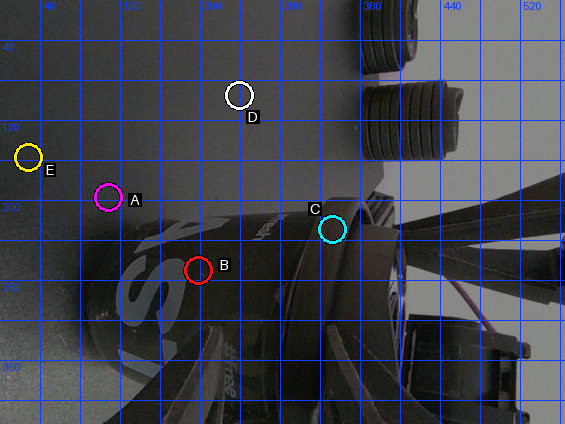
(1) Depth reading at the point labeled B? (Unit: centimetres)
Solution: 12.1 centimeters
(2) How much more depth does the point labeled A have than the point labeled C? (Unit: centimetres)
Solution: 4.8 centimeters
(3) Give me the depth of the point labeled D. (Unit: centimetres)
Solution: 23.9 centimeters
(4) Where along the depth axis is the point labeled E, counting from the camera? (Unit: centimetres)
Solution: 13.0 centimeters
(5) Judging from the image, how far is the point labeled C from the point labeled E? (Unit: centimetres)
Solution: 10.1 centimeters
